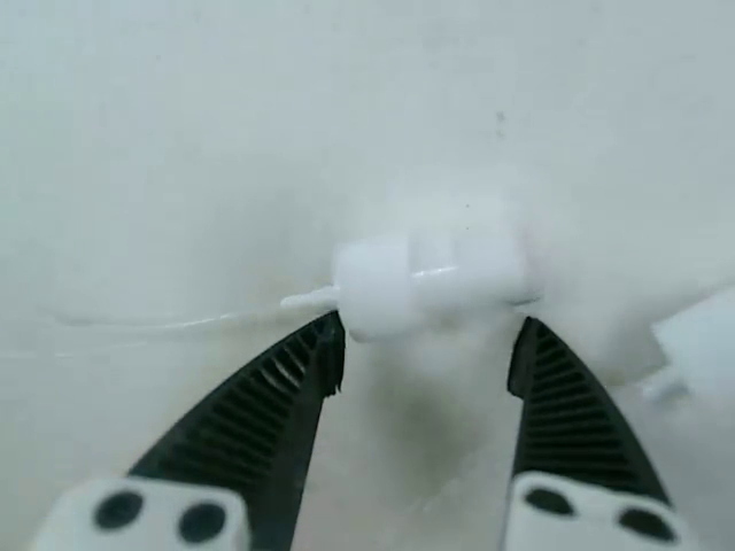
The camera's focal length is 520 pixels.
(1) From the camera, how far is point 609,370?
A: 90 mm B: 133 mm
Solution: B
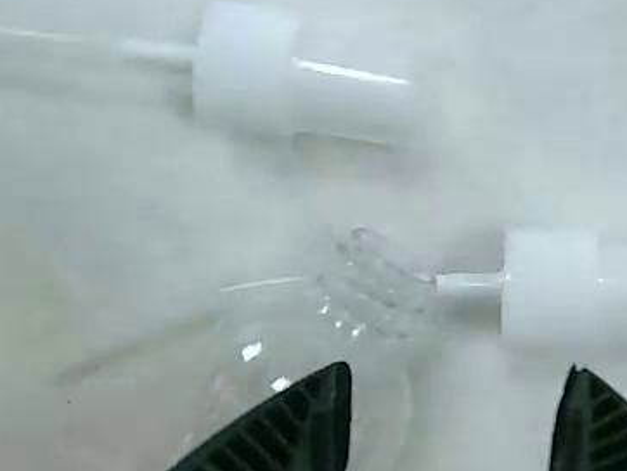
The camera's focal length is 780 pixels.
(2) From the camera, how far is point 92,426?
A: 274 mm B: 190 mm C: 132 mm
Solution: B
